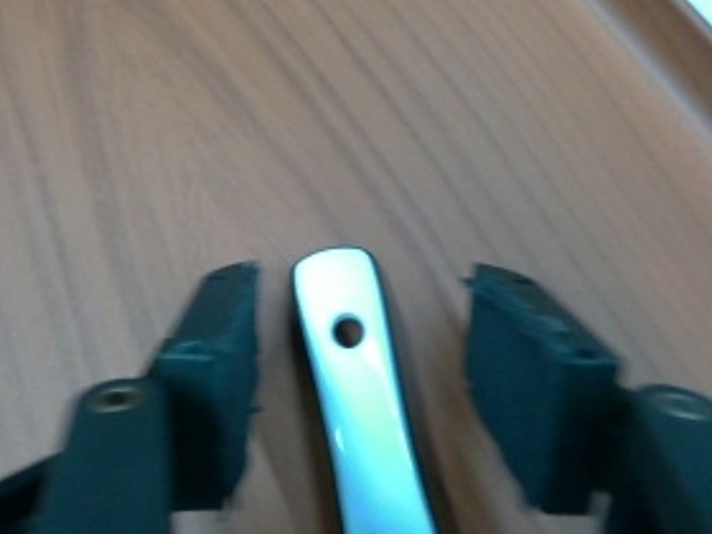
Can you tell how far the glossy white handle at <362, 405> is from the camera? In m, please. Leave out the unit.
0.098
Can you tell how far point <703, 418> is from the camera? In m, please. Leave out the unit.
0.066
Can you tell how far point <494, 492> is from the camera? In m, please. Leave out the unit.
0.105
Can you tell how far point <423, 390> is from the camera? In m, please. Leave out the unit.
0.110
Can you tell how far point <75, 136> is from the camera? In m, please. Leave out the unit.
0.126
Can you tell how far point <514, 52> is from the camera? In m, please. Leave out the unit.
0.140
